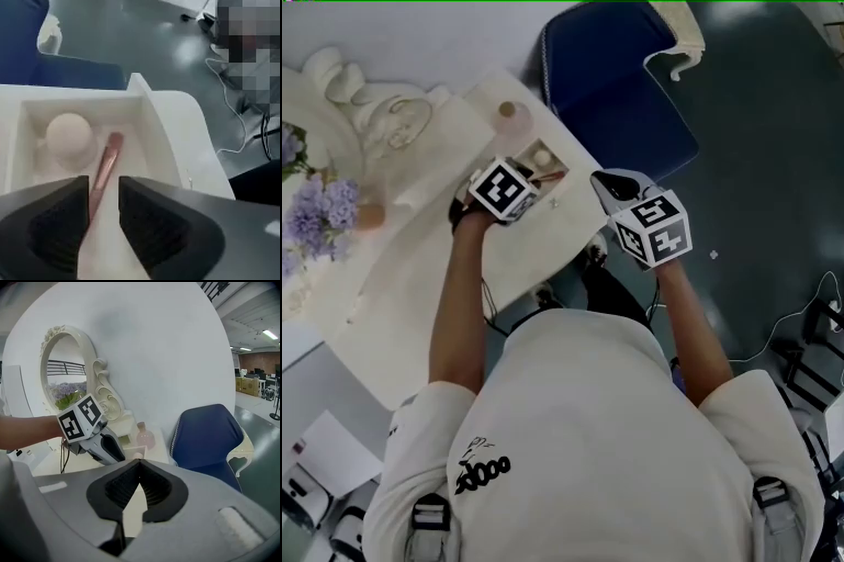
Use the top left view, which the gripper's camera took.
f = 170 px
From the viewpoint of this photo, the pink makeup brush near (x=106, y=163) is 16 centimeters away.
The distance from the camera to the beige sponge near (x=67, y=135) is 11 centimeters.
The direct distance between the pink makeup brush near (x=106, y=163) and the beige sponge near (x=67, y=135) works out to 5 centimeters.
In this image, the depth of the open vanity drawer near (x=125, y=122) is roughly 17 centimeters.
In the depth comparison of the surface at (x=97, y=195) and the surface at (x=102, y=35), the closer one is the surface at (x=97, y=195).
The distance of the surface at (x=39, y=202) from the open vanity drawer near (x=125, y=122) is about 12 centimeters.
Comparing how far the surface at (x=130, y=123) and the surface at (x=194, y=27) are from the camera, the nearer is the surface at (x=130, y=123).
